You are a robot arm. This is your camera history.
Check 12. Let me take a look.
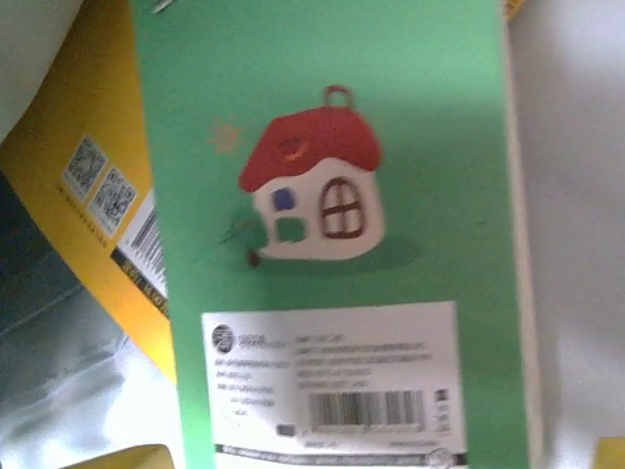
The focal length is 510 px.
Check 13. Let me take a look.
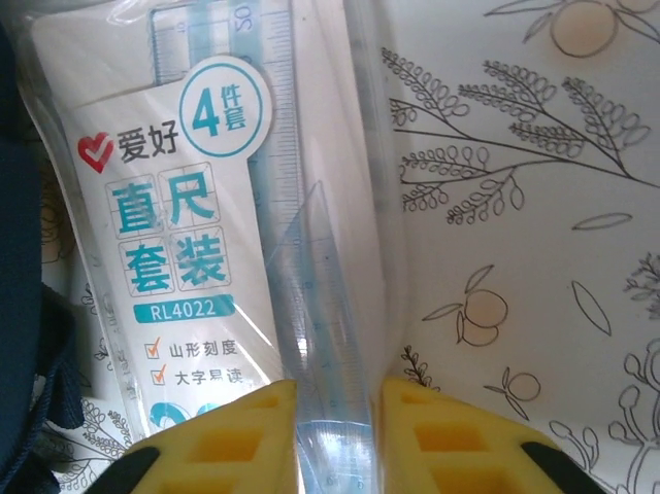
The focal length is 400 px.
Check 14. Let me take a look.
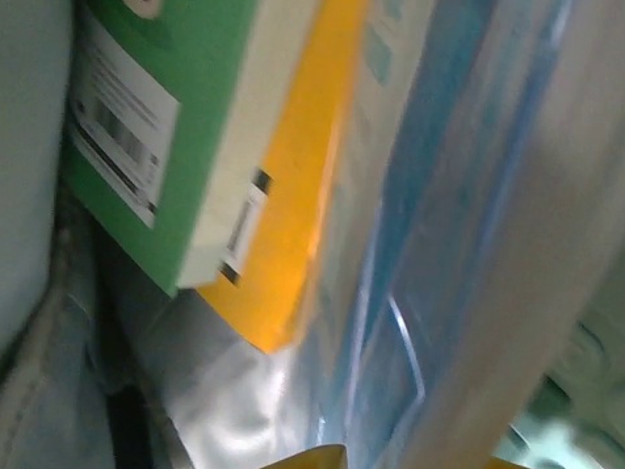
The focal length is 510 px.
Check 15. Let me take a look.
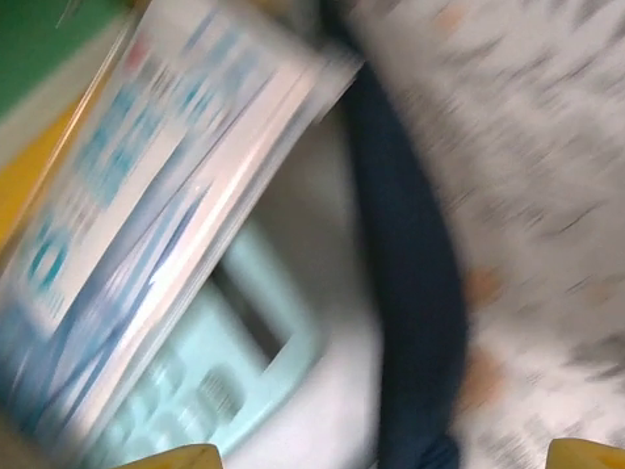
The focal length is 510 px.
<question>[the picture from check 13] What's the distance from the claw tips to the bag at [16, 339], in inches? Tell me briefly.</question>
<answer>Distance from the fingertips to the bag at [16, 339]: 2.9 inches.</answer>
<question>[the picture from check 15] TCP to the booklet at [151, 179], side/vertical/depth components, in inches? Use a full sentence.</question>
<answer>In the tool frame, the booklet at [151, 179] is offset from the fingertips by 3.0 inches to the left, 1.0 inches up and 4.0 inches forward.</answer>
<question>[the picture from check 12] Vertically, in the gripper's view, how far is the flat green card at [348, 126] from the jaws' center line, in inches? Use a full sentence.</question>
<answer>In the gripper frame, the vertical correction needed to align with the flat green card at [348, 126] is 2.1 inches up.</answer>
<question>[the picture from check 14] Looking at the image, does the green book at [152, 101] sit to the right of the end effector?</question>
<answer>No</answer>
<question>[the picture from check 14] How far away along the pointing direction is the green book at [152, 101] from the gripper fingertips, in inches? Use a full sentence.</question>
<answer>Depth-wise, along the approach, the green book at [152, 101] lies in front of the fingers by 2.6 inches.</answer>
